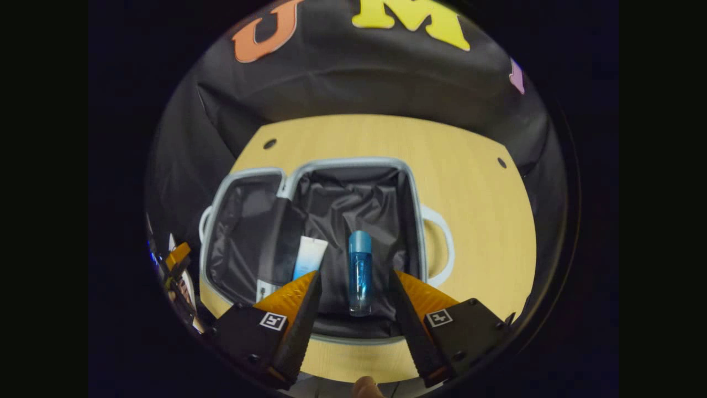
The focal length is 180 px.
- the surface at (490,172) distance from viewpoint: 0.400 metres
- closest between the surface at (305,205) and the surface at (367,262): the surface at (367,262)
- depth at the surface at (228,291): 0.232 metres
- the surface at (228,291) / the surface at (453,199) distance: 0.540 metres
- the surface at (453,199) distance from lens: 0.362 metres
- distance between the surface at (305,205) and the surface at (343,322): 0.256 metres
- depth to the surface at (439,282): 0.262 metres
